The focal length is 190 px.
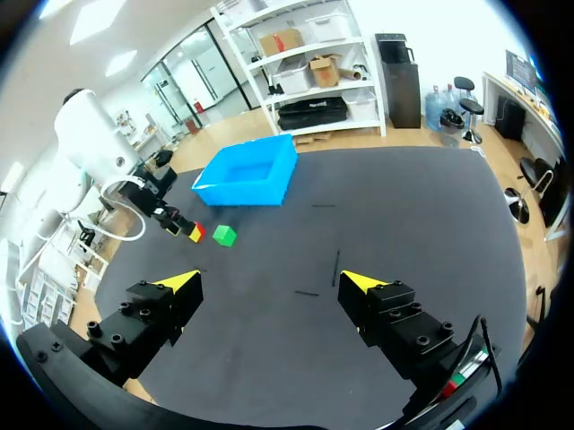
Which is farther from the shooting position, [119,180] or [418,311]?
[119,180]

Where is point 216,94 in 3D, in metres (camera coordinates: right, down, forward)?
(-1.300, -2.481, 3.433)

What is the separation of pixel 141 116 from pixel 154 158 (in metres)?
1.468

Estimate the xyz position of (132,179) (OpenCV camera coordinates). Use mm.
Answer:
(-243, -49, 250)

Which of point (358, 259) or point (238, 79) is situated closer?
point (358, 259)

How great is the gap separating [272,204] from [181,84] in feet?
15.027

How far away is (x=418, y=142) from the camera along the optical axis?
1301 mm

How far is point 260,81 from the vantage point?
3054mm

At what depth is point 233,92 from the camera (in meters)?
3.387

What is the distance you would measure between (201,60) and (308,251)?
429.8 cm

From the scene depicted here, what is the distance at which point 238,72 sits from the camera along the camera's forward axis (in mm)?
2978

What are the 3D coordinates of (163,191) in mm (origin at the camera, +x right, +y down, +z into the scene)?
(-216, -34, 318)

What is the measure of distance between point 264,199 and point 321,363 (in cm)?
31.1

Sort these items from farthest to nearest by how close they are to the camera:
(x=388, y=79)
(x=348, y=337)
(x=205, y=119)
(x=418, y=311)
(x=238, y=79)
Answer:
(x=205, y=119) → (x=238, y=79) → (x=388, y=79) → (x=348, y=337) → (x=418, y=311)

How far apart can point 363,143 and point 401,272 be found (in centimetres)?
164.0

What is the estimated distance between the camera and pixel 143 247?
1.608 feet

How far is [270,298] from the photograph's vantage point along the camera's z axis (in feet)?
0.874

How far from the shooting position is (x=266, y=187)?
1.147ft

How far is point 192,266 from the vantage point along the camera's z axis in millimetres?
368

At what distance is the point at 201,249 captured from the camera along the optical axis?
1.283 feet

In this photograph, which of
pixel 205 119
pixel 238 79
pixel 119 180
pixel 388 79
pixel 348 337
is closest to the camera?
pixel 348 337

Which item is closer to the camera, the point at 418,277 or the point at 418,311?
the point at 418,311

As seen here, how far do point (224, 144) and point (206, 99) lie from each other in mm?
1893
